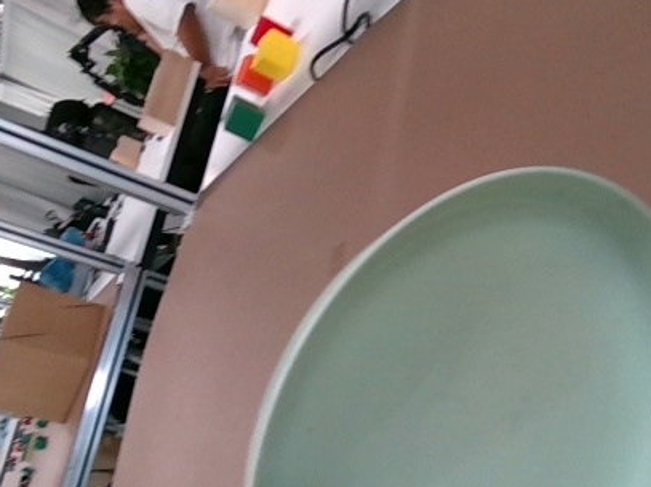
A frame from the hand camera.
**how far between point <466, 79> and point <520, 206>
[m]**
roughly 0.323 metres

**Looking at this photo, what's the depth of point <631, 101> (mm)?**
I'd say 320 millimetres.

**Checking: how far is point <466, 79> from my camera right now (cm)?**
Roughly 47.2 centimetres from the viewpoint.

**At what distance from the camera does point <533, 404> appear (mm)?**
192 millimetres from the camera.

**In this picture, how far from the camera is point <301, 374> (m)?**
Maybe 0.154 metres.

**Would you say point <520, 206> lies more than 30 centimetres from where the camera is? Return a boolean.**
False

